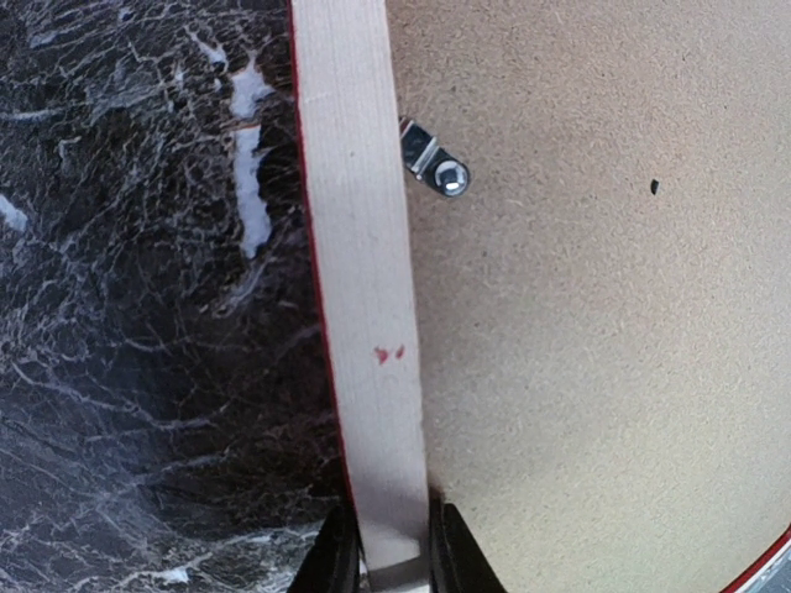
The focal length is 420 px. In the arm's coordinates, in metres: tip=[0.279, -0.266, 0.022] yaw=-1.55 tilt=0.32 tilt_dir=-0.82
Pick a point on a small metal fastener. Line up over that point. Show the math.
Small metal fastener: pixel (429, 161)
Spot straight below the gripper: (394, 522)
Offset right in the image ≈ 0.008 m
Offset up in the image ≈ 0.081 m
Image right, in the arm's axes = (cos(yaw), sin(yaw)) = (cos(-1.55), sin(-1.55)) = (0.021, -1.000)
Image up, in the arm's axes = (-sin(yaw), cos(yaw)) = (1.000, 0.021)
Move = offset right * image right + offset up * image up = 0.008 * (0.021, -1.000) + 0.081 * (1.000, 0.021) = (0.081, -0.006) m
Goal = tip + move = (0.279, -0.266) + (0.081, -0.006) = (0.360, -0.272) m
Distance to move = sqrt(0.081^2 + (-0.006)^2) = 0.081 m
Lined up before moving (within 0.02 m)? 0.081 >= 0.02, so no
